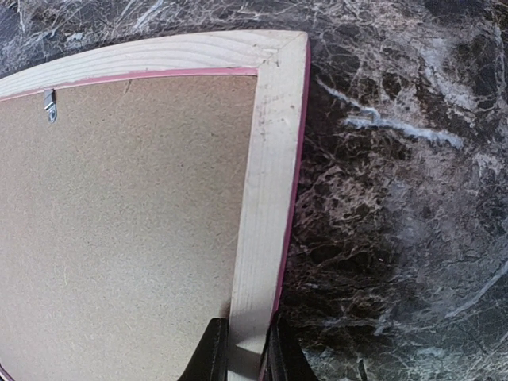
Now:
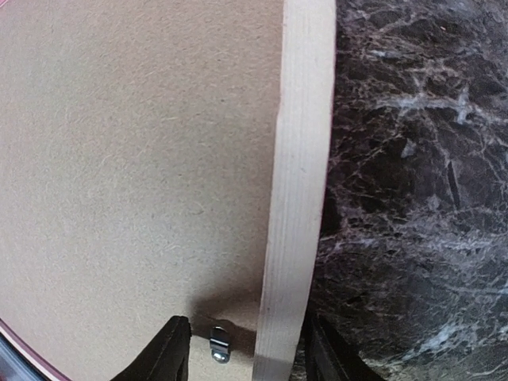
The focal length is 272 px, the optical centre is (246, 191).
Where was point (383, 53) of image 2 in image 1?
[317, 286]
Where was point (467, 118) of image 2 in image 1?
[384, 331]
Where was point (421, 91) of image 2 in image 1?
[344, 315]
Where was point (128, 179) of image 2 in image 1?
[121, 340]
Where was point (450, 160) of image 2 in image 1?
[362, 358]
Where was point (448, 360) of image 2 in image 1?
out of view
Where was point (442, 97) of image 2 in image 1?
[363, 318]
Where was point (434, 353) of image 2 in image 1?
out of view
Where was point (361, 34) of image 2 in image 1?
[300, 268]
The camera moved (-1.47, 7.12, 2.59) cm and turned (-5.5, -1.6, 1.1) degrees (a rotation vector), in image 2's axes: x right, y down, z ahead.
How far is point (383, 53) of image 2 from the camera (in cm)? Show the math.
In image 1: (317, 286)
Lens distortion: too large to triangulate
Depth by eye ~ 7.3 cm
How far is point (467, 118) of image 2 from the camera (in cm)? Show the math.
In image 1: (384, 331)
Lens distortion: too large to triangulate
Depth by eye ~ 6.8 cm
